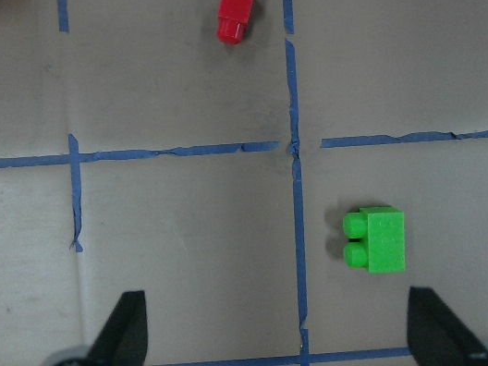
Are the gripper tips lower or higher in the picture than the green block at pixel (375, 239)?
lower
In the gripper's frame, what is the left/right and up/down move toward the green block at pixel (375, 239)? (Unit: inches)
right by 4.8, down by 2.8
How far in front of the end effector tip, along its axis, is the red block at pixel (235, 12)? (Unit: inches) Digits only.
11.2
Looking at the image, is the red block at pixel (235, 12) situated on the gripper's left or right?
left
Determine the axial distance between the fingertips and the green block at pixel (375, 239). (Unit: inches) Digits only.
10.7
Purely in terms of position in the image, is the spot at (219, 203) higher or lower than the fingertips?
higher
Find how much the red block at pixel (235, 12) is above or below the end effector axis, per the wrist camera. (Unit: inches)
up by 6.2
